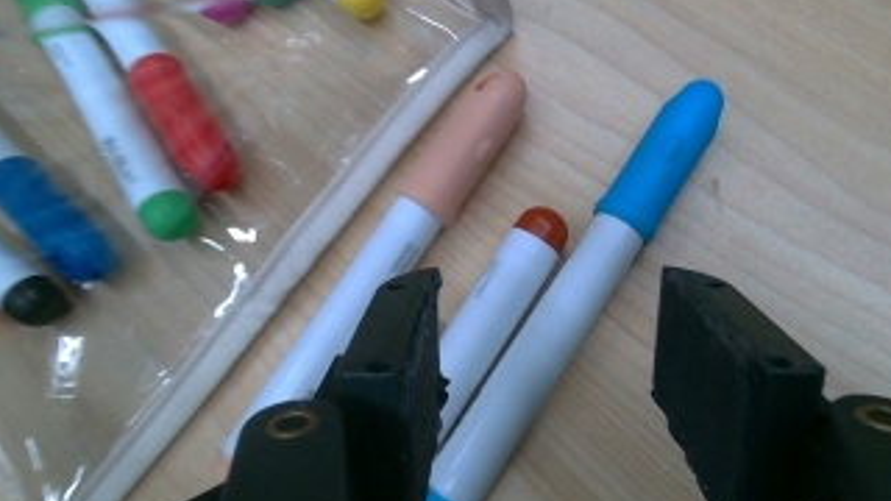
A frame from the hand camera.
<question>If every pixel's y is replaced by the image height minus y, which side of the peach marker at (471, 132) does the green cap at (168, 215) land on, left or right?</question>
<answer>left</answer>
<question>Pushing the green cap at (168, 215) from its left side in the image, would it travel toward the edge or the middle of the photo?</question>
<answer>the middle</answer>
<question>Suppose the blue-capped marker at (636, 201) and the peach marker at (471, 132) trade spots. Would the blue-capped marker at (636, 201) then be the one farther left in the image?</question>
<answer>yes</answer>
